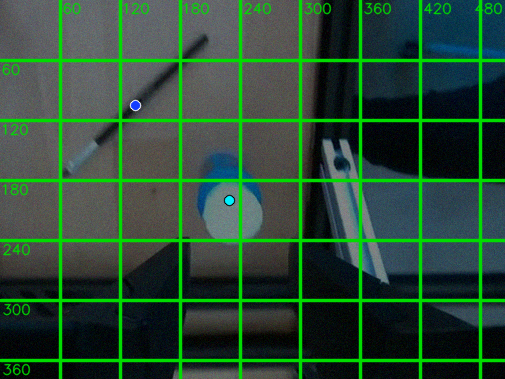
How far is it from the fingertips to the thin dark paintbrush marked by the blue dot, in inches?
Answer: 6.2
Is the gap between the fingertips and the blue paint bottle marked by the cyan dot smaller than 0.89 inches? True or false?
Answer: False
